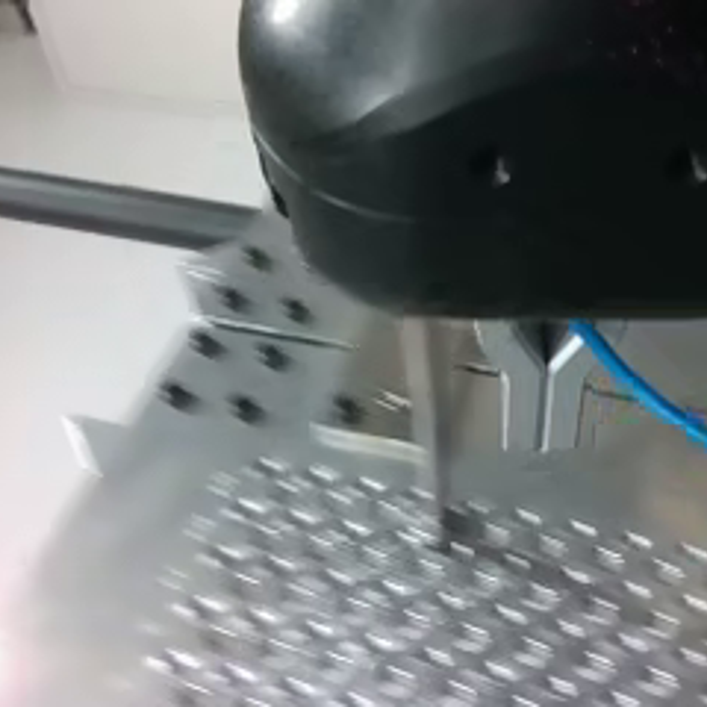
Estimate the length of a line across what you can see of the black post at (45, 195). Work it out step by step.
True size ≈ 2.7 cm
Edge pixels: (41, 221), (49, 175)
Size in the image = √((49 − 41)² + (221 − 175)²) = 47 px
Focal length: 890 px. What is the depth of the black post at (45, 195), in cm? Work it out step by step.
Depth = focal length × true size ÷ size in the image = 890 × 2.7 ÷ 47 = 51.1 cm
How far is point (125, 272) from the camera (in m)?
1.53
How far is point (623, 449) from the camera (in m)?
0.35
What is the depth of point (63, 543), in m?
0.32
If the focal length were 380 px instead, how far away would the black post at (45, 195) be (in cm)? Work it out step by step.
Depth = focal length × true size ÷ size in the image = 380 × 2.7 ÷ 47 = 21.8 cm
